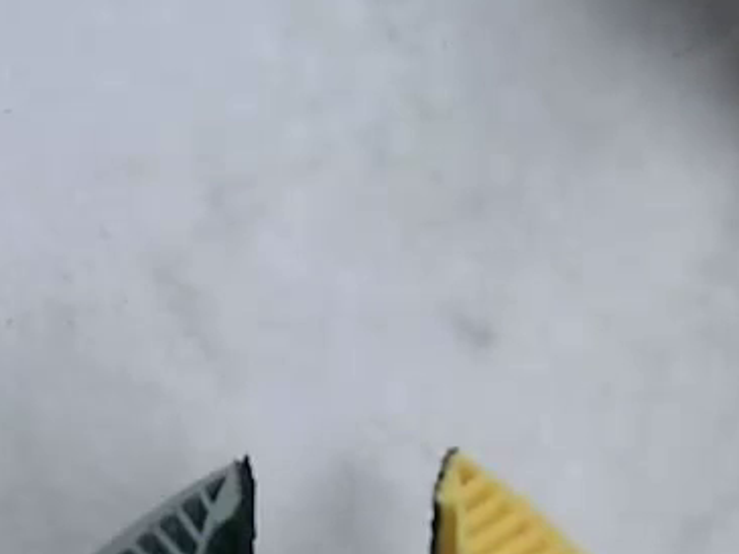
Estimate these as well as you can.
(1) If I'm looking through this camera, how far away is the point at x=208, y=441 in inches? Digits only.
Solution: 7.9
(2) If you stretched a string from the bare table at x=80, y=169 straight to the point at x=208, y=441, how long would it be in inches? Digits only.
Solution: 3.1
(3) Need to know if the bare table at x=80, y=169 is further from the camera than the point at x=508, y=469. Return a boolean.
Solution: True
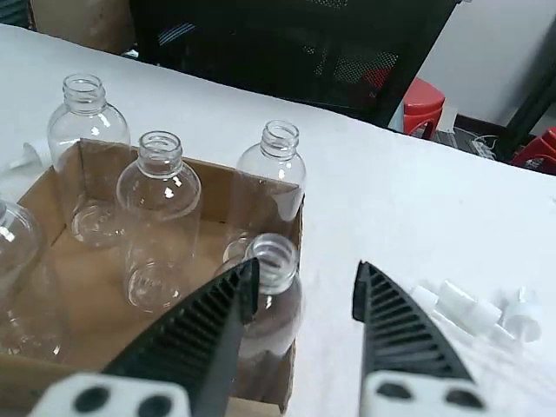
(4) If I'm looking through this camera, how far away is the point at x=177, y=201 in inches? Digits only.
Solution: 8.5
(5) If you stretched a string from the point at x=42, y=180 straight to the point at x=512, y=199, how long would it be in inches? Digits only.
Solution: 19.5
(6) Need to know if the point at x=361, y=40 is further from the camera than the point at x=187, y=95. Return a boolean.
Solution: True
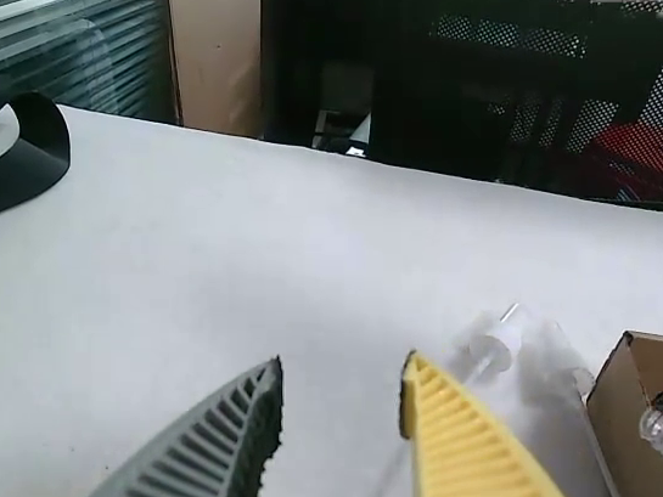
(7) If I'm looking through this camera, how far away is the white desk at x=179, y=267 in inches? Digits only.
Solution: 14.2
(8) If you stretched a string from the point at x=239, y=89 straight to the white desk at x=179, y=267, how long would it be in inches? Digits only.
Solution: 48.3
(9) Need to know if the point at x=467, y=190 is further from the camera than the point at x=239, y=89. Return a boolean.
Solution: False
